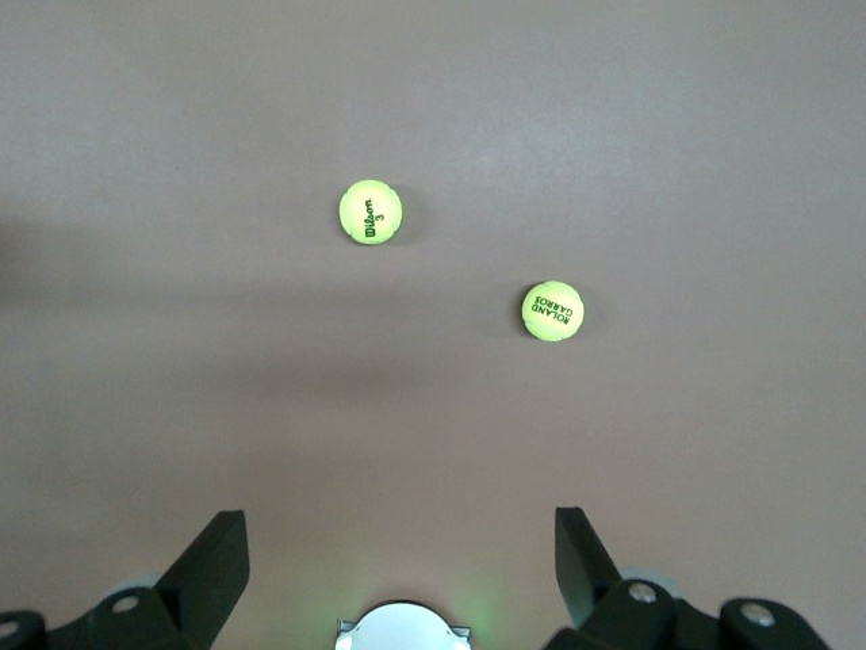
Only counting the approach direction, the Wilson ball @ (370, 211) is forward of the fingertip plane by 40.5 cm.
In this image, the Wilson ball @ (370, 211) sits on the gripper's left.
